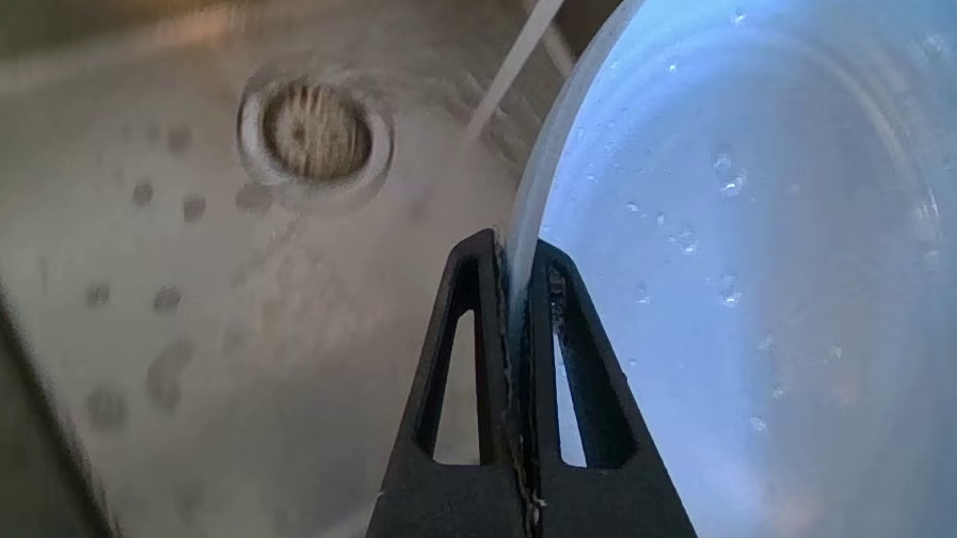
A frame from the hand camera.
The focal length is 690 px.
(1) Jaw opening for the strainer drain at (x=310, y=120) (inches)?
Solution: 4.3
